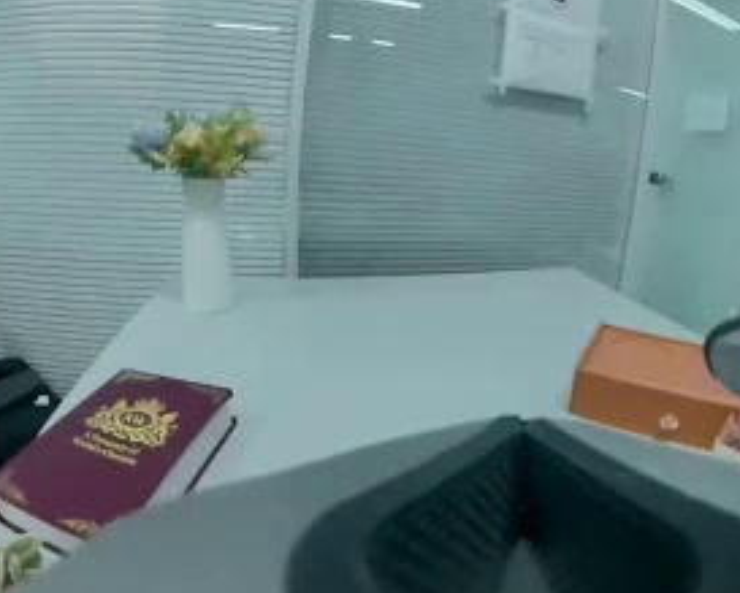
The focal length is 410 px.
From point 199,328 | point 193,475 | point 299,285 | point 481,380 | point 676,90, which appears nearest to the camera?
point 193,475

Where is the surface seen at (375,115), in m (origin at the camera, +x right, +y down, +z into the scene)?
(-0.006, -0.470, 1.030)

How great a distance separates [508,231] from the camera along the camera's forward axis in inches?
46.64

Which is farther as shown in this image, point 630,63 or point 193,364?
point 630,63

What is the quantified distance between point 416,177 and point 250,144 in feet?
1.654

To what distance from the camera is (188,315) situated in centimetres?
77.4

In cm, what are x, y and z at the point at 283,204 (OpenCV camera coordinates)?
(-22.8, -23.0, 108.2)

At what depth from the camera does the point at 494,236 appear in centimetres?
118.5

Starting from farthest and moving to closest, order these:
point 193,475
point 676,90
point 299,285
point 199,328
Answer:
point 676,90
point 299,285
point 199,328
point 193,475

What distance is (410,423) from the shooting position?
49.2 cm

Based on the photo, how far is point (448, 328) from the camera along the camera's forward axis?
0.724 metres

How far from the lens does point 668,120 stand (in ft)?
6.019

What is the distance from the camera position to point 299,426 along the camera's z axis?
1.629ft

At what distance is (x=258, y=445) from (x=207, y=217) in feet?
1.407

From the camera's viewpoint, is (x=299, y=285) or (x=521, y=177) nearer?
(x=299, y=285)

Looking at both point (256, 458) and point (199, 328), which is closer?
point (256, 458)

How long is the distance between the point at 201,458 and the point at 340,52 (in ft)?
3.093

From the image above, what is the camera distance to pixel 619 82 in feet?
3.383

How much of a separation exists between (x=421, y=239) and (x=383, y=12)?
0.633m

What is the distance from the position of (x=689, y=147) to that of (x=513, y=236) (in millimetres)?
1560

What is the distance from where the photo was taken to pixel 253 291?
890mm

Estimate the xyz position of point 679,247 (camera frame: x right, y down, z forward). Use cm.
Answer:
(174.2, -22.8, 188.3)

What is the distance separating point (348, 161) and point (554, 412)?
829mm
